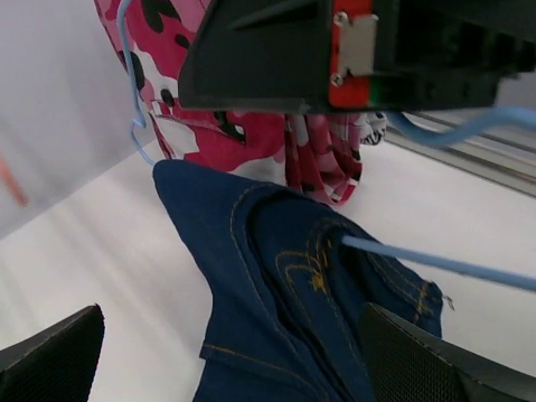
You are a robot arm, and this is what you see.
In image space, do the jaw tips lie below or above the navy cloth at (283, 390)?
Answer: above
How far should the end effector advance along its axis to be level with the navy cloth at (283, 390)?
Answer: about 2.9 inches
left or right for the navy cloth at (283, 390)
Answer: right
